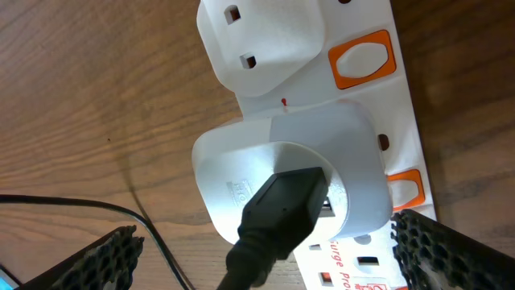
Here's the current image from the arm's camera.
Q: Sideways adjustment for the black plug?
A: Close to 0.6 cm right.
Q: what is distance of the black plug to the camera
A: Close to 5.5 cm.
